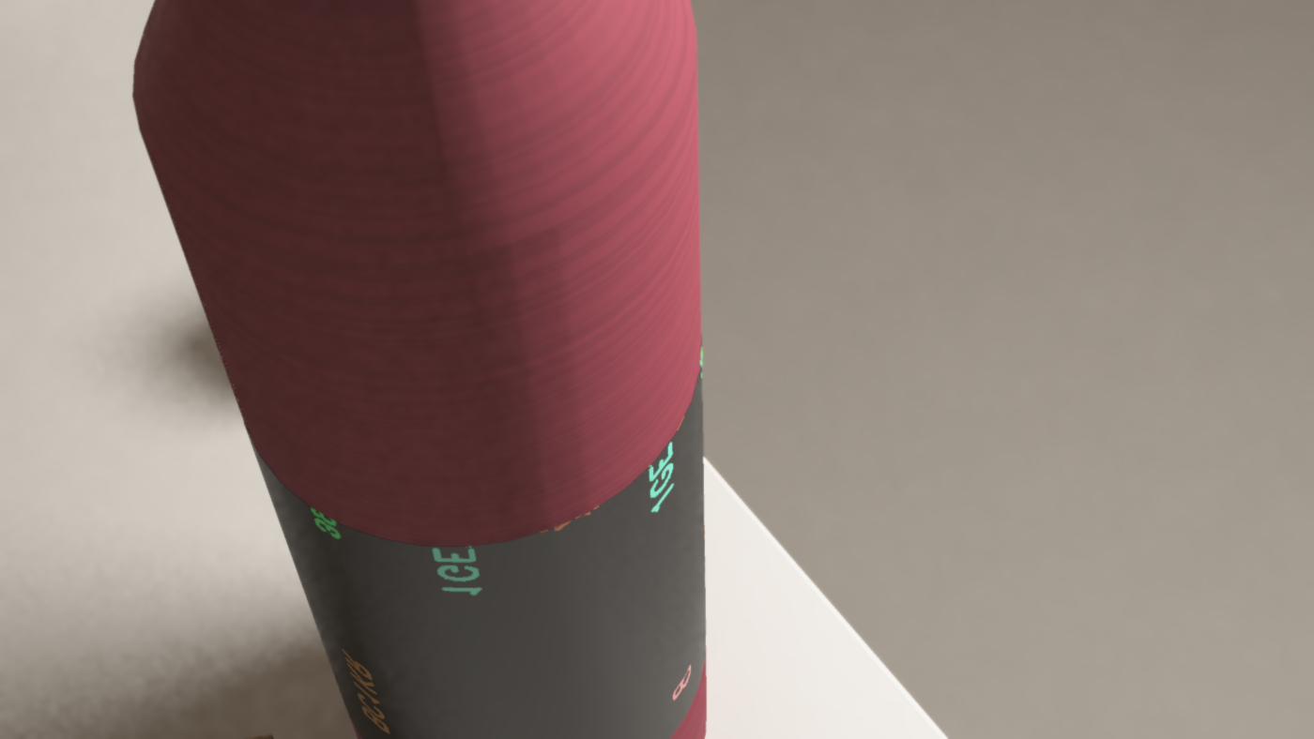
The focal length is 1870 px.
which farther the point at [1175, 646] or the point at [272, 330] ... the point at [1175, 646]
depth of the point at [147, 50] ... 28.1 centimeters
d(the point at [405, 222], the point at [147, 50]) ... 5.3 centimeters
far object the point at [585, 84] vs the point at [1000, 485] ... the point at [1000, 485]
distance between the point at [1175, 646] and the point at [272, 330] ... 104.6 centimeters
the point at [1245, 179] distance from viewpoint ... 148.0 centimeters
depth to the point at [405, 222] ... 26.3 centimeters
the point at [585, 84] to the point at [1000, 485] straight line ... 108.6 centimeters
